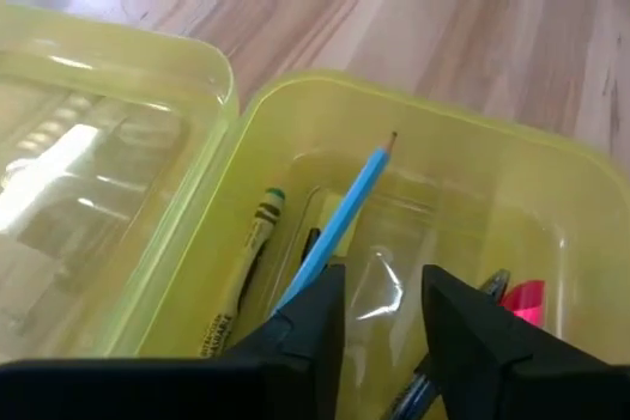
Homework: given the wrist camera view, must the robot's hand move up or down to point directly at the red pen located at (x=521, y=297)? Down, in the image.
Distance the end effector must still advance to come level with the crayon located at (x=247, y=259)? Roughly 3.2 cm.
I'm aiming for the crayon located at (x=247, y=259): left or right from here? Should be left.
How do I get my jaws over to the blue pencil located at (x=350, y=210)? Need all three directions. Travel 1.1 cm left, 1.0 cm up and 3.9 cm forward.
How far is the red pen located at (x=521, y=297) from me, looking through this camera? I'd say 14.1 cm.
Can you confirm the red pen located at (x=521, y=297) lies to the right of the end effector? Yes.
